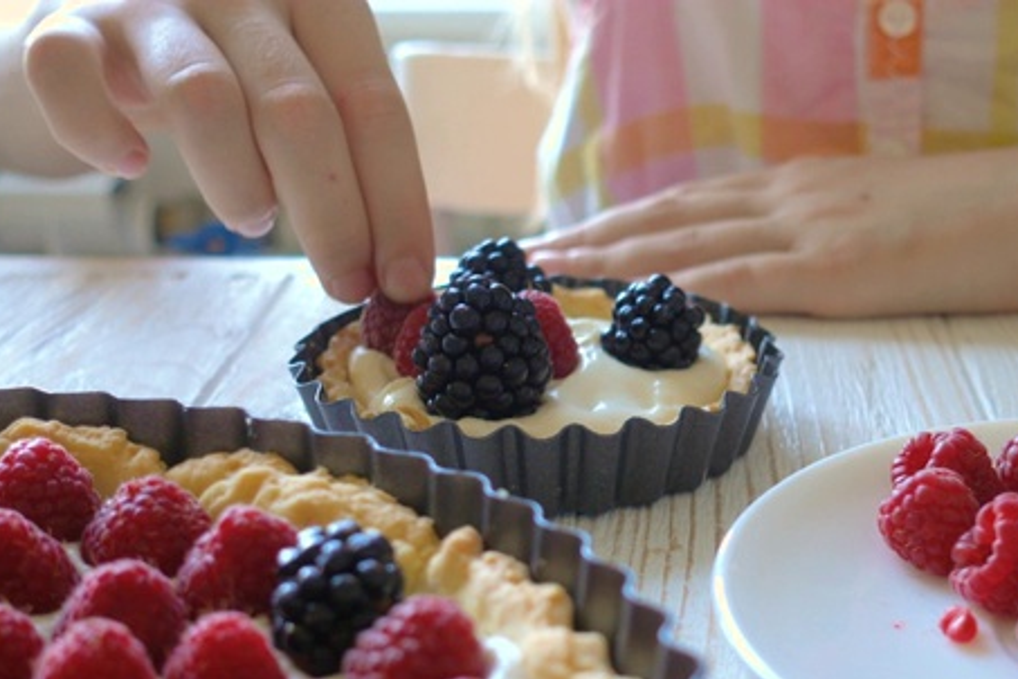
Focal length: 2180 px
### Can I get the width of the blackberry at 331,592?
1.7 centimeters or so.

### I'm curious how long the metal tart tin at 571,448 is.
8.7 centimeters or so.

### What's the span of the berry tart at 547,383 along its longest direction?
Around 9.6 centimeters, longest side.

### Between the blackberry at 331,592 and the metal tart tin at 571,448, how far is it?
9.5 centimeters or so.

### Tell me the distance from the camera to the metal tart tin at 571,448.
I'd say 42.6 centimeters.

### Which one's further back, the berry tart at 547,383 or the blackberry at 331,592?
The berry tart lies farther out.

